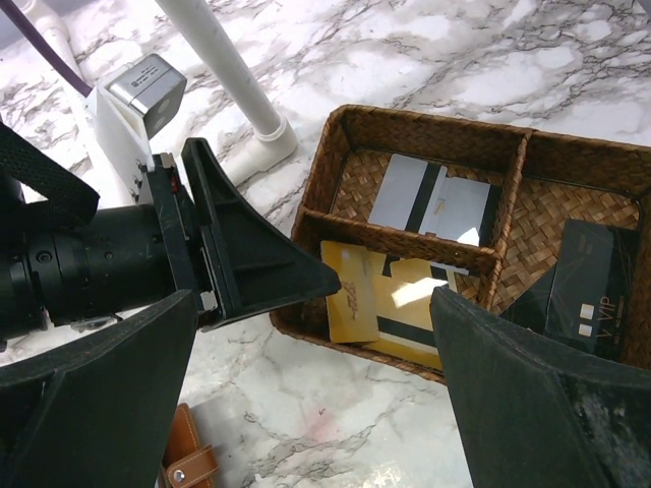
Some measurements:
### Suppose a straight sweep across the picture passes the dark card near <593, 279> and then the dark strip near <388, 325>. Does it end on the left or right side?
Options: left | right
left

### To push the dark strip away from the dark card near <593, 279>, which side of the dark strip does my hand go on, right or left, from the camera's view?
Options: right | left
right

